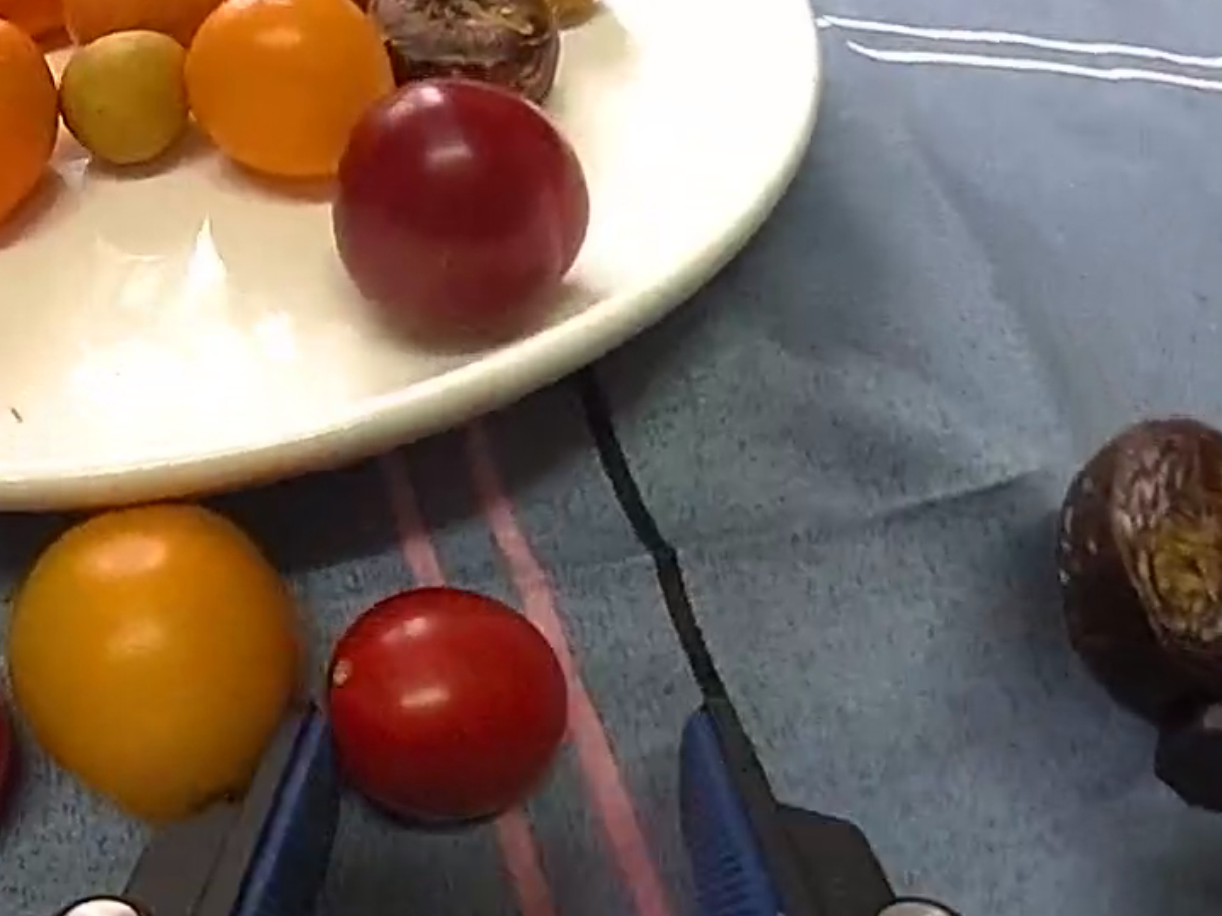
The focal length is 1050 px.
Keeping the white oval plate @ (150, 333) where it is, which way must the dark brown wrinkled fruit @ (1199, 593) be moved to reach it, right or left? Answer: left
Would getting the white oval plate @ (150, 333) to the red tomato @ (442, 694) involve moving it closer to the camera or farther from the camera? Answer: closer
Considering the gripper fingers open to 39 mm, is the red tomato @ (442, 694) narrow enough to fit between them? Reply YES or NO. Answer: YES
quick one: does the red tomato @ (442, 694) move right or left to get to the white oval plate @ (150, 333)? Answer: left
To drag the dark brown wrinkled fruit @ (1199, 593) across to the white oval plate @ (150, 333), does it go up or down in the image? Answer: up
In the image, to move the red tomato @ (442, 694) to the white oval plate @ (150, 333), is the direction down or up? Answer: up
